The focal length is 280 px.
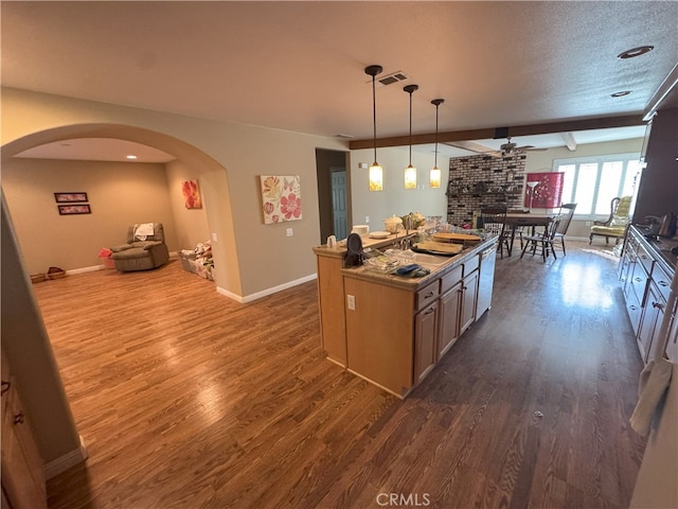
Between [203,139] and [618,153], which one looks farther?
[618,153]

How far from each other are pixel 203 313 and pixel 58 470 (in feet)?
7.03

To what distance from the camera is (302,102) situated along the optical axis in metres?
2.78

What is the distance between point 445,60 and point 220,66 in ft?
5.08

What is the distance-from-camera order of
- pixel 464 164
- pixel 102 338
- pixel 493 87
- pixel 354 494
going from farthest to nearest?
pixel 464 164 > pixel 102 338 > pixel 493 87 > pixel 354 494

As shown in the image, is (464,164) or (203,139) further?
(464,164)

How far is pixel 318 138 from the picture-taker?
4.59 metres

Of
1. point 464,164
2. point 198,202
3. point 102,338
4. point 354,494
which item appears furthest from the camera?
point 464,164

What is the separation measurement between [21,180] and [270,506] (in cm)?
727

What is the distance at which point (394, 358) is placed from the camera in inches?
82.9

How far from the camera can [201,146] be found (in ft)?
10.6

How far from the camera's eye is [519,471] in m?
1.54

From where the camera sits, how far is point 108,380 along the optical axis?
2412mm

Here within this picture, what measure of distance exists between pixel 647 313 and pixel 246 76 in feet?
12.6

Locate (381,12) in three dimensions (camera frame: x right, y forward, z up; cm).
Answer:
(21, 136, 119)

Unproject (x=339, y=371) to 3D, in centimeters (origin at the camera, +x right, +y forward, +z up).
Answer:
(0, 245, -103)

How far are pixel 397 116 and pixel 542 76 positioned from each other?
60.4 inches

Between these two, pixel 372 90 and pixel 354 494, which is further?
pixel 372 90

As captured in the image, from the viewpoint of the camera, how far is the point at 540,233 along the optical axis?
7609 millimetres

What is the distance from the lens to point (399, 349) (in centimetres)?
205

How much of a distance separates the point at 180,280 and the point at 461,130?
18.1 ft

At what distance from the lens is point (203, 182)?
402 cm

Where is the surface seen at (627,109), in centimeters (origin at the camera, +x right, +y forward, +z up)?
(343, 329, 172)
